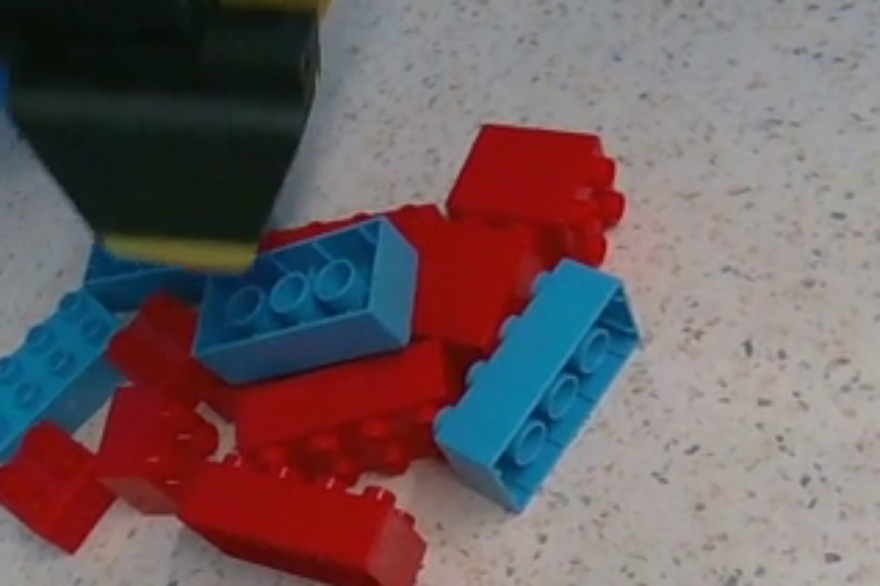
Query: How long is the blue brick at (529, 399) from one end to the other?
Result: 2.6 inches.
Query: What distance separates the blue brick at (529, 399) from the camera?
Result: 11.1 inches.
